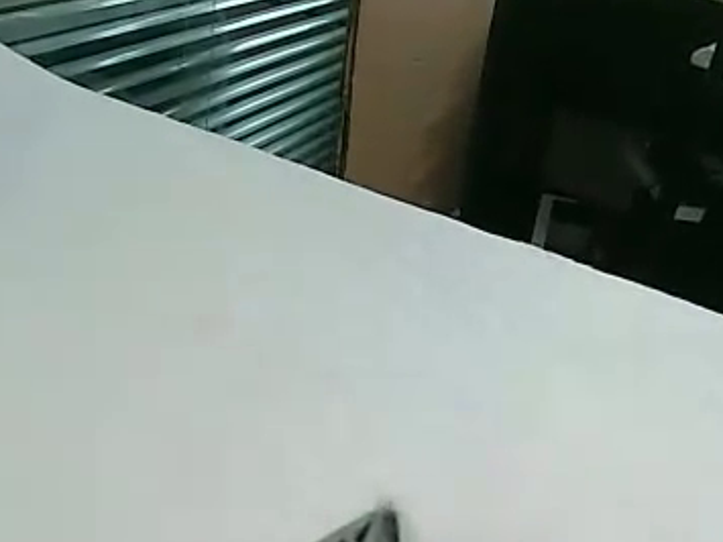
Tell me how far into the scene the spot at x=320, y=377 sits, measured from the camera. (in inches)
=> Close to 12.5in.
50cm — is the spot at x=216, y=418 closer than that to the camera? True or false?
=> True
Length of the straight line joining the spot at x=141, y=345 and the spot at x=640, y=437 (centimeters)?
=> It comes to 17.5cm.
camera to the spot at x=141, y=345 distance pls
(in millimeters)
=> Roughly 324mm.
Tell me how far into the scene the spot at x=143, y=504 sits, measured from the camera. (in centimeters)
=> The depth is 26.4cm.
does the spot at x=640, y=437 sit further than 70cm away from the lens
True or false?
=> False
